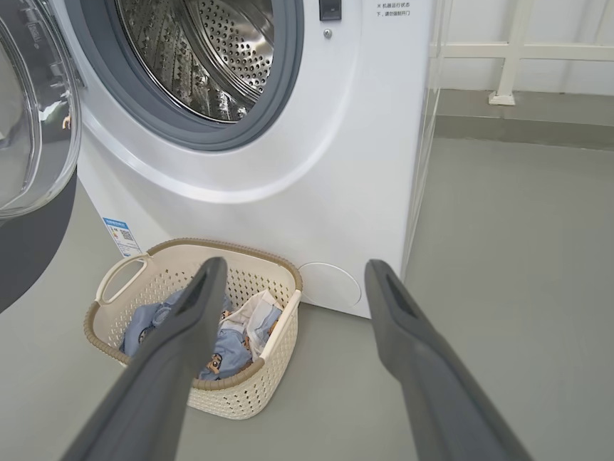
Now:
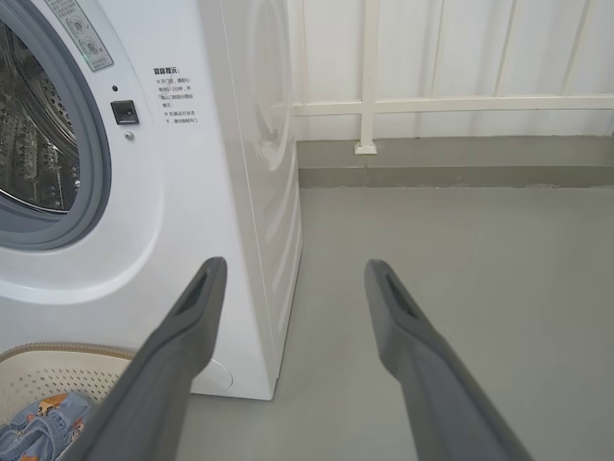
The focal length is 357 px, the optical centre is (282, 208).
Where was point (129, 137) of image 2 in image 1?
[328, 35]
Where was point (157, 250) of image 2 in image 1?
[327, 155]
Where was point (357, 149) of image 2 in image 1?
[492, 98]
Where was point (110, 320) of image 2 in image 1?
[261, 224]
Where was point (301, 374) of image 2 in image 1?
[424, 308]
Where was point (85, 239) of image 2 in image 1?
[254, 143]
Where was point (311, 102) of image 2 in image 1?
[445, 44]
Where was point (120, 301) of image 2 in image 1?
[275, 205]
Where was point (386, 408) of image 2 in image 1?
[515, 353]
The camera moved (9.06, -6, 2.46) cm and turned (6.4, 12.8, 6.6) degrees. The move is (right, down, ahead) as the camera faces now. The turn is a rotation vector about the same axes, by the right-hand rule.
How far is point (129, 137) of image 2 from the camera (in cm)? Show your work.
Same point in image 1: (328, 35)
Lens distortion: small
Without the rotation = (328, 35) rotated by (-6.4, -12.8, -6.6) degrees = (231, 82)
Parallax in x = 231 − 129 = 102 px
Pixels from centre = 231 − 282 = -51 px
Depth = (focal length × move right − pixels from centre × move ahead) / parallax = (357 × 9.06 − (-51) × 2.46) / 102 = (3234.42 − (-125.46)) / 102 = 3359.88 / 102 = 32.9 cm
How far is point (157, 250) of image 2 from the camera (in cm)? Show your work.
Same point in image 1: (327, 155)
Lens distortion: small
Without the rotation = (327, 155) rotated by (-6.4, -12.8, -6.6) degrees = (243, 195)
Parallax in x = 243 − 157 = 86 px
Pixels from centre = 243 − 282 = -39 px
Depth = (focal length × move right − pixels from centre × move ahead) / parallax = (357 × 9.06 − (-39) × 2.46) / 86 = (3234.42 − (-95.94)) / 86 = 3330.36 / 86 = 38.7 cm
